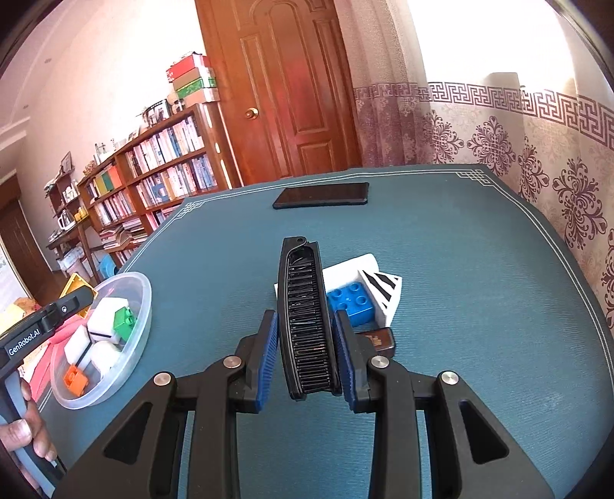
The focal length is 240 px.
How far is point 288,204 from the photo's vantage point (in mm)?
397

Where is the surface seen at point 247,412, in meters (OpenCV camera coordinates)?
(-0.019, 0.052, 0.065)

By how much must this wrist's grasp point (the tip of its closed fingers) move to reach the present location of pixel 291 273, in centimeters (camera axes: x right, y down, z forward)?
(-0.8, -2.6, 0.7)

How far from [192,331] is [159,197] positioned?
1548 millimetres

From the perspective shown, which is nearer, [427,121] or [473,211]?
[473,211]

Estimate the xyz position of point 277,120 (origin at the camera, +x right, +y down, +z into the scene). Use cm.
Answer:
(-14.4, -75.8, 115.5)

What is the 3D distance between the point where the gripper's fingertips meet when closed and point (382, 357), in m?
0.057

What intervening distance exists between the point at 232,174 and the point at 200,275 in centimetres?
118.0

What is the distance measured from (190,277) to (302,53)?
1272 millimetres

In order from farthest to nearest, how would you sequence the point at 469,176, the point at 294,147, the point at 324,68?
the point at 294,147 → the point at 324,68 → the point at 469,176

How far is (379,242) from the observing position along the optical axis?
271 mm

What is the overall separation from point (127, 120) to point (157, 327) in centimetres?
187.2

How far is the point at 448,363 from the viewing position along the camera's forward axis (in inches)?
5.47

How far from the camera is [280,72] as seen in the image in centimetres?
98.6

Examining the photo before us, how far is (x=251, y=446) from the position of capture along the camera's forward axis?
123 mm

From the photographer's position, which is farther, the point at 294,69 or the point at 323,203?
the point at 294,69

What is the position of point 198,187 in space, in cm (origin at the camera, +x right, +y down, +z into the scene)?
(-65.4, -43.0, 133.0)

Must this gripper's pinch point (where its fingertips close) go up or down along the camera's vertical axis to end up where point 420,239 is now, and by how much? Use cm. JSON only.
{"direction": "up", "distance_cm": 5.6}

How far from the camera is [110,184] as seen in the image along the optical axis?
1.412 meters

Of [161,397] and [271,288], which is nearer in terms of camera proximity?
[161,397]

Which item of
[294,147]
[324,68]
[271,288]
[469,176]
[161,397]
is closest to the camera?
[161,397]

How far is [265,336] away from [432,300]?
0.529 feet

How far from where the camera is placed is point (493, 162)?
37.1 cm

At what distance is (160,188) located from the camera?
135.6 centimetres

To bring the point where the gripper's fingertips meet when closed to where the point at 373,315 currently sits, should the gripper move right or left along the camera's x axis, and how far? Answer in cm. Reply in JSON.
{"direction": "right", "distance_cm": 5.8}

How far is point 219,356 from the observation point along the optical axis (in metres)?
0.192

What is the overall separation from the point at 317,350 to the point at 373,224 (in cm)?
23.2
